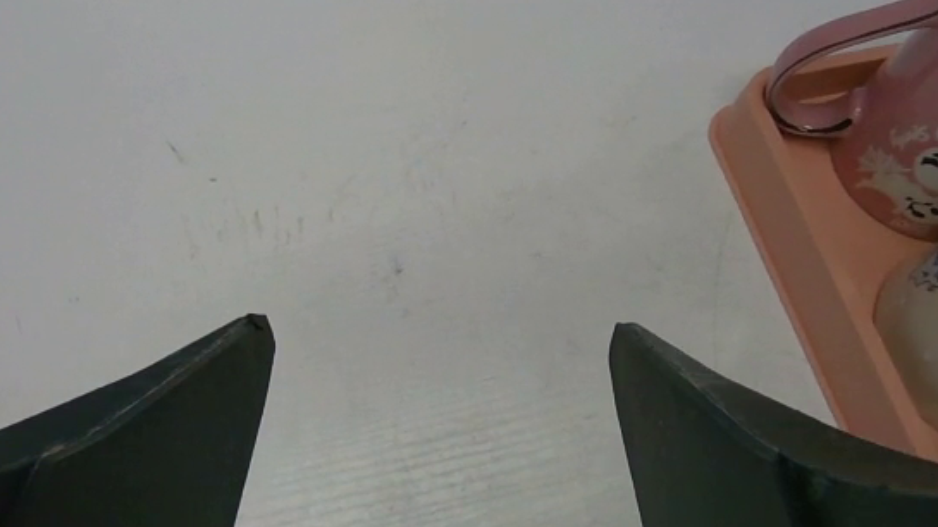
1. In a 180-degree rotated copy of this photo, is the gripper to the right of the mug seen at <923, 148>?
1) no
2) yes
2
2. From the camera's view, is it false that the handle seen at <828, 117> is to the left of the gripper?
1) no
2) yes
2
